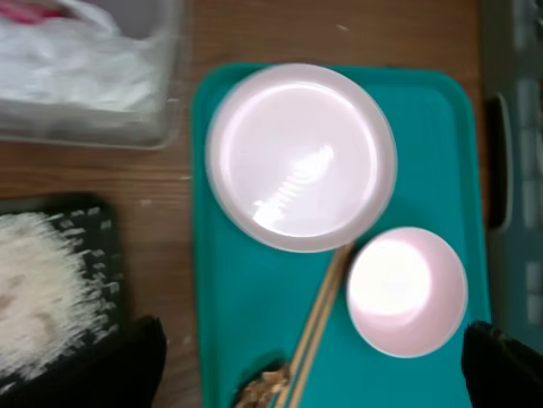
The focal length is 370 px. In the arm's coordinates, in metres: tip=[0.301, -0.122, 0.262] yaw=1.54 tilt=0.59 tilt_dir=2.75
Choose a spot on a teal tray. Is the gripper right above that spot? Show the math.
Teal tray: at (258, 281)
Where the gripper would land: (247, 264)
Error right in the picture ≈ 0.011 m
Error up in the picture ≈ -0.017 m
Picture right, in the arm's axes = (cos(yaw), sin(yaw)) = (cos(1.54), sin(1.54)) = (0.031, 1.000)
Picture up, in the arm's axes = (-sin(yaw), cos(yaw)) = (-1.000, 0.031)
Move = error right × picture right + error up × picture up = 0.011 × (0.031, 1.000) + (-0.017) × (-1.000, 0.031) = (0.017, 0.010) m
Target = tip + move = (0.301, -0.122) + (0.017, 0.010) = (0.318, -0.112) m
Distance to move = √(0.017² + 0.010²) = 0.01972 m
Lined up (within 0.02 m)? 0.01972 < 0.02, so yes
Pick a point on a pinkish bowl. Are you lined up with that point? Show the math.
Pinkish bowl: at (406, 282)
Where the gripper would land: (247, 264)
Error right in the picture ≈ 0.167 m
Error up in the picture ≈ -0.019 m
Picture right, in the arm's axes = (cos(yaw), sin(yaw)) = (cos(1.54), sin(1.54)) = (0.031, 1.000)
Picture up, in the arm's axes = (-sin(yaw), cos(yaw)) = (-1.000, 0.031)
Move = error right × picture right + error up × picture up = 0.167 × (0.031, 1.000) + (-0.019) × (-1.000, 0.031) = (0.024, 0.166) m
Target = tip + move = (0.301, -0.122) + (0.024, 0.166) = (0.325, 0.044) m
Distance to move = √(0.024² + 0.166²) = 0.168 m
Lined up (within 0.02 m)? 0.168 ≥ 0.02, so no
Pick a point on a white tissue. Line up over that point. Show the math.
White tissue: at (63, 61)
Where the gripper would land: (247, 264)
Error right in the picture ≈ -0.161 m
Error up in the picture ≈ 0.171 m
Picture right, in the arm's axes = (cos(yaw), sin(yaw)) = (cos(1.54), sin(1.54)) = (0.031, 1.000)
Picture up, in the arm's axes = (-sin(yaw), cos(yaw)) = (-1.000, 0.031)
Move = error right × picture right + error up × picture up = -0.161 × (0.031, 1.000) + 0.171 × (-1.000, 0.031) = (-0.176, -0.156) m
Target = tip + move = (0.301, -0.122) + (-0.176, -0.156) = (0.125, -0.278) m
Distance to move = √((-0.176)² + (-0.156)²) = 0.235 m
Lined up before moving (within 0.02 m)? 0.235 ≥ 0.02, so no
